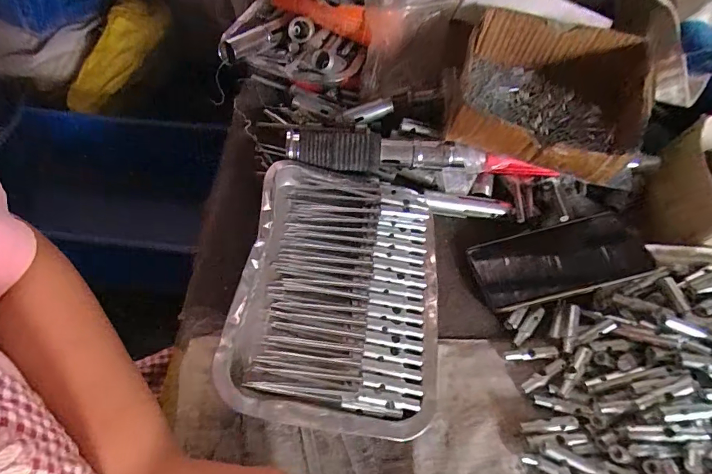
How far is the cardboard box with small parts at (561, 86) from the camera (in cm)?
44.8
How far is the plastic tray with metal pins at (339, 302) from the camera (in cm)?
40.8
